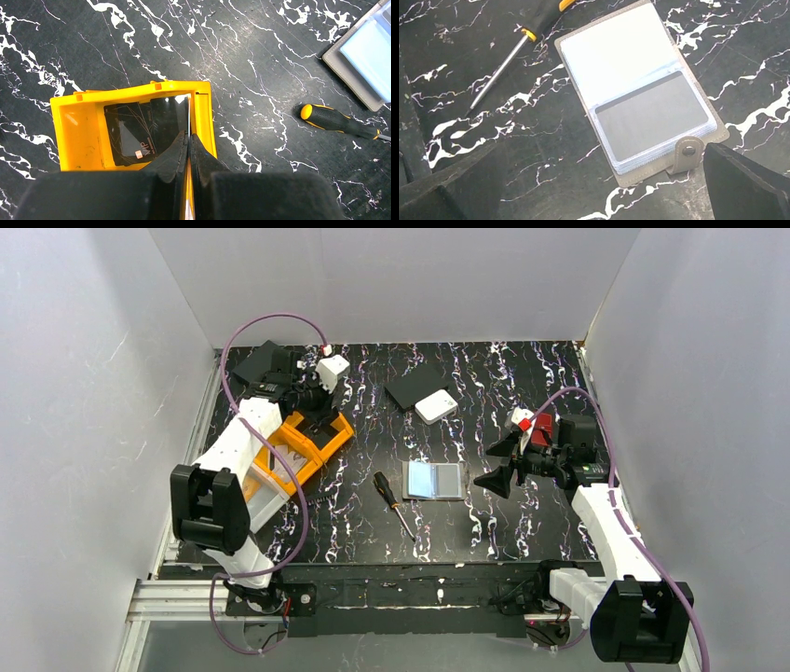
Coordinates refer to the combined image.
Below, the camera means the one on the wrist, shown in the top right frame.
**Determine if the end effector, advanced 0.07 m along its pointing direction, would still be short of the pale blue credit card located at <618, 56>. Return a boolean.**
True

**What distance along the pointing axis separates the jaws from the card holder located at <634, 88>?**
0.135 m

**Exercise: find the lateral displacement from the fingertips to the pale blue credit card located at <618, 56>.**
Right 0.012 m

